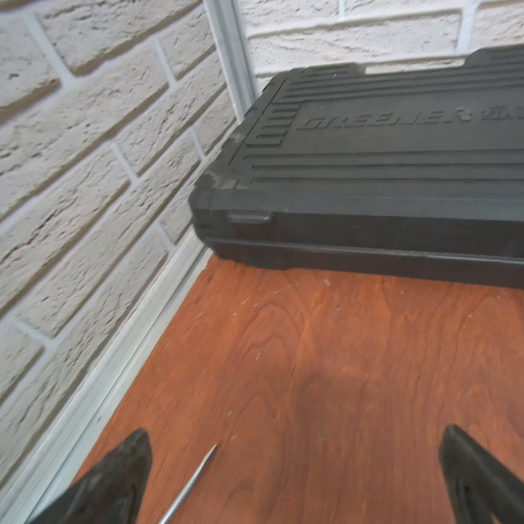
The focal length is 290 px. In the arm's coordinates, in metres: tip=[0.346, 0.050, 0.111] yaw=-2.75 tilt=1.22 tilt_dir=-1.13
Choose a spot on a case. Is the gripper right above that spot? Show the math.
Case: at (452, 158)
Going straight down, the gripper lands at: (328, 490)
Gap right in the image ≈ 0.112 m
Gap up in the image ≈ 0.174 m
Image right, in the arm's axes = (cos(yaw), sin(yaw)) = (cos(-2.75), sin(-2.75)) = (-0.924, -0.382)
Image up, in the arm's axes = (-sin(yaw), cos(yaw)) = (0.382, -0.924)
Move = gap right * image right + gap up * image up = 0.112 * (-0.924, -0.382) + 0.174 * (0.382, -0.924) = (-0.037, -0.204) m
Goal = tip + move = (0.346, 0.050) + (-0.037, -0.204) = (0.309, -0.154) m
Distance to move = sqrt((-0.037)^2 + (-0.204)^2) = 0.207 m
Lined up (within 0.02 m)? 0.207 >= 0.02, so no
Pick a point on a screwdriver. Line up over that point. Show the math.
Screwdriver: at (190, 483)
Going straight down, the gripper lands at: (328, 490)
Gap right in the image ≈ -0.086 m
Gap up in the image ≈ 0.006 m
Image right, in the arm's axes = (cos(yaw), sin(yaw)) = (cos(-2.75), sin(-2.75)) = (-0.924, -0.382)
Image up, in the arm's axes = (-sin(yaw), cos(yaw)) = (0.382, -0.924)
Move = gap right * image right + gap up * image up = -0.086 * (-0.924, -0.382) + 0.006 * (0.382, -0.924) = (0.082, 0.027) m
Goal = tip + move = (0.346, 0.050) + (0.082, 0.027) = (0.428, 0.077) m
Distance to move = sqrt(0.082^2 + 0.027^2) = 0.086 m
Lined up before the move (within 0.02 m)? 0.086 >= 0.02, so no
